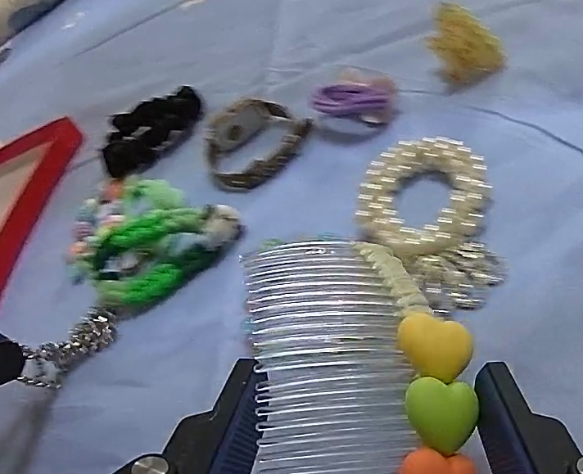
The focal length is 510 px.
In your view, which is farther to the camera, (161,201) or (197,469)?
(161,201)

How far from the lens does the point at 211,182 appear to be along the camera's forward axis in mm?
291

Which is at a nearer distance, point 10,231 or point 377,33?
point 377,33

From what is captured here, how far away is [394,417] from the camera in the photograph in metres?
0.111

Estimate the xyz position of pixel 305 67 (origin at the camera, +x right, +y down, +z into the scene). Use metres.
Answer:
(0.008, -0.114, 0.327)

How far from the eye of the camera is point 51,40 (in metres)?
0.734

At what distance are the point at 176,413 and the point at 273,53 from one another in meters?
0.265

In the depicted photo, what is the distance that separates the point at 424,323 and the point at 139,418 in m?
0.143

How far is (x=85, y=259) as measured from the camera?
0.257 meters

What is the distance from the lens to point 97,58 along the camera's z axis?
547mm

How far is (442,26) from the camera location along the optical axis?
24.4cm

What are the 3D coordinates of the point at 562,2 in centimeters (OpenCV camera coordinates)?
(16.6, -15.1, 26.0)

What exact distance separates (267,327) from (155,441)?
3.84 inches

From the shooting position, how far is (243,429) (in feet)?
0.329

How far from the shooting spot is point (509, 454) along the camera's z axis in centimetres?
8.1

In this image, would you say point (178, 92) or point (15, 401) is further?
point (178, 92)

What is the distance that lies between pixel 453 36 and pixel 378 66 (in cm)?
6.2

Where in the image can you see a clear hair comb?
(321, 376)
